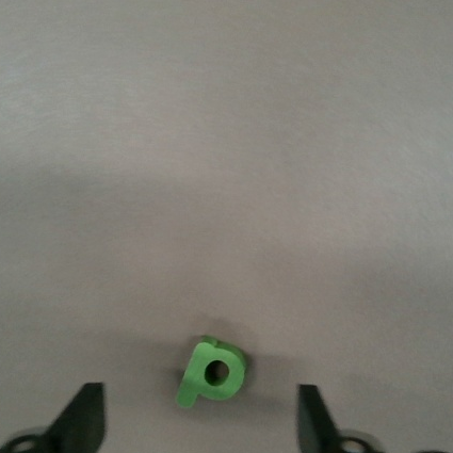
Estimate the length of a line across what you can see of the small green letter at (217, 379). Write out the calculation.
Physical span ≈ 2.4 cm
Edges: (186, 367), (239, 388)
Apparent span = √((239 - 186)² + (388 - 367)²) = 57 px
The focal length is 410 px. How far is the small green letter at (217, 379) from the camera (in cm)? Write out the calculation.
Distance from the camera = focal length · physical span / apparent span = 410 · 2.4 / 57 = 17.3 cm
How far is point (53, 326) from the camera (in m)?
0.185
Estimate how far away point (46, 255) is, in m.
0.179
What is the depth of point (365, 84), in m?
0.157
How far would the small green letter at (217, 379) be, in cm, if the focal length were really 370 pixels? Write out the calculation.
Distance from the camera = focal length · physical span / apparent span = 370 · 2.4 / 57 = 15.6 cm
